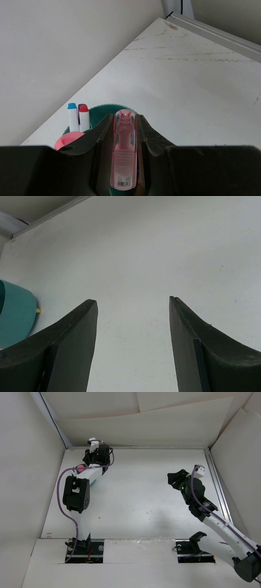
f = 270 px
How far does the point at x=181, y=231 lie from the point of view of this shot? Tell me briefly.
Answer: Approximately 0.466 meters.
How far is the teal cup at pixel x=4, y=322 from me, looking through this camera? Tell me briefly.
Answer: Close to 0.563 meters.
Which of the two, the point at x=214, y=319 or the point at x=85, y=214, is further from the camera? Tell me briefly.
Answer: I'd go with the point at x=85, y=214.
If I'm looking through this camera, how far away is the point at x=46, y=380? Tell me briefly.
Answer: Looks like 0.076 meters.
